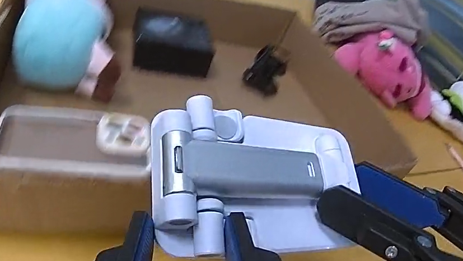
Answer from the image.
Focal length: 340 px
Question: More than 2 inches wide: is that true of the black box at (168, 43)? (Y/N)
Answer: Y

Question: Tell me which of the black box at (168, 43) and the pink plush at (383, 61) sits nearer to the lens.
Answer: The black box

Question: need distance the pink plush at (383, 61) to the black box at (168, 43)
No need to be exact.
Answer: Approximately 16 inches

